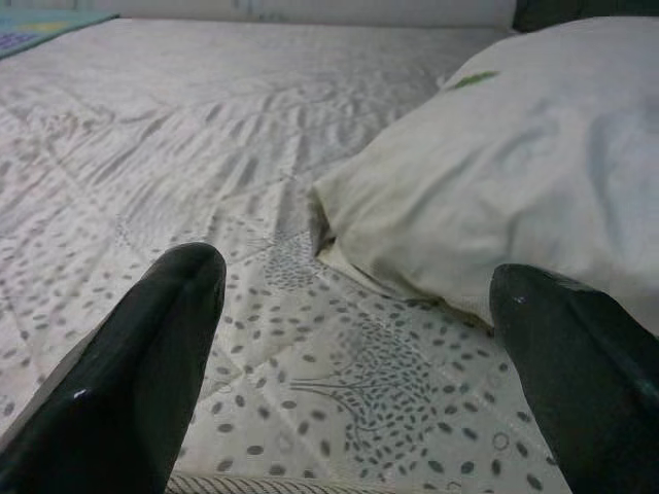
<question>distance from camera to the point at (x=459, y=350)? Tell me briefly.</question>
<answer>29.5 centimeters.</answer>
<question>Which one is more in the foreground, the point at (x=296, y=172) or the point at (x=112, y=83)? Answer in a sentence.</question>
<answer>Pretty sure it's the point at (x=296, y=172).</answer>
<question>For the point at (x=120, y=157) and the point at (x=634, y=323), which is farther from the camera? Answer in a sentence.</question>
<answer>It would be the point at (x=120, y=157).</answer>
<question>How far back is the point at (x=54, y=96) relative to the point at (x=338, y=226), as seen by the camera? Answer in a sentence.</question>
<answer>The point at (x=54, y=96) sits 35.8 centimeters further back.</answer>
